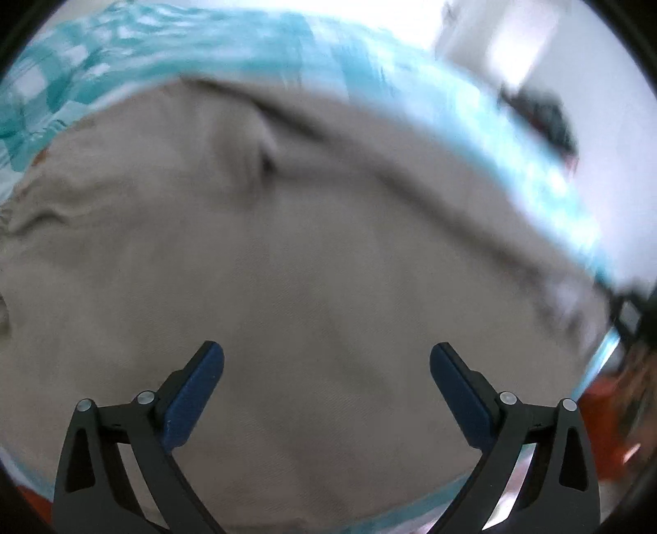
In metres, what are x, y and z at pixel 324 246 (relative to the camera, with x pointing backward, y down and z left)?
(-0.175, -0.017, 0.001)

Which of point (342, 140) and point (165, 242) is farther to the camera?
point (342, 140)

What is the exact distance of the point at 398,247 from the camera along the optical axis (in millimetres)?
192

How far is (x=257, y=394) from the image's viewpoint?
0.388ft

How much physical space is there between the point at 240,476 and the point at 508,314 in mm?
242

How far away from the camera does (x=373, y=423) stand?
11.9cm

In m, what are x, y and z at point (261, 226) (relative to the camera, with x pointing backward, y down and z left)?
(-0.170, -0.031, 0.044)

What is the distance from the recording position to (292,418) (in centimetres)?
11.4

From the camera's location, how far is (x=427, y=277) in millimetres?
185

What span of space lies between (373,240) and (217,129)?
19.8cm

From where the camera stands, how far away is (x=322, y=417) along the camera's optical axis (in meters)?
0.118

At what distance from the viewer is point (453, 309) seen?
0.177 meters

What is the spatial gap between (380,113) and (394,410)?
0.358 m

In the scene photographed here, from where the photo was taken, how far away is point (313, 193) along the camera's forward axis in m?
0.197

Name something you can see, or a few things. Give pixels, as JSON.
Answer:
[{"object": "teal-and-white checked cloth", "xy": [123, 54]}]

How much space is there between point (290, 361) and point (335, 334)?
0.103ft

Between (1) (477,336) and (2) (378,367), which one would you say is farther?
(1) (477,336)

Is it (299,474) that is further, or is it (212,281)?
(212,281)
